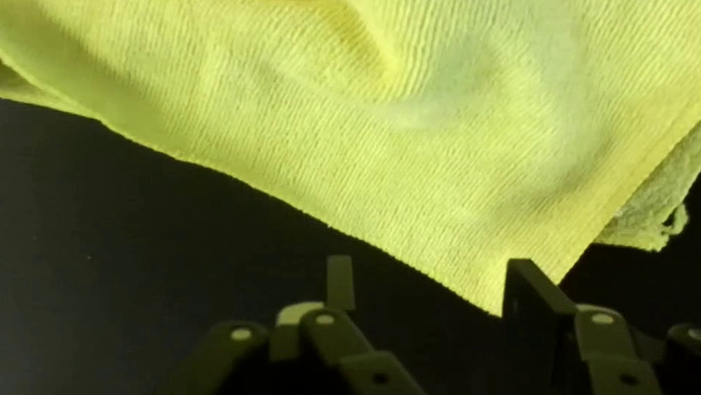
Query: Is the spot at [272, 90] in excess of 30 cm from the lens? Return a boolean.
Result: False
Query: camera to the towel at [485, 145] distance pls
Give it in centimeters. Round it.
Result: 18
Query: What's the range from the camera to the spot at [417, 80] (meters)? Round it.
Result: 0.17
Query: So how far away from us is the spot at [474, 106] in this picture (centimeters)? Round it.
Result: 18
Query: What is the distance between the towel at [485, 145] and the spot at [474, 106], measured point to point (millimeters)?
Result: 13
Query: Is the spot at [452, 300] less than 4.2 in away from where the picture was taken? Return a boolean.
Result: False
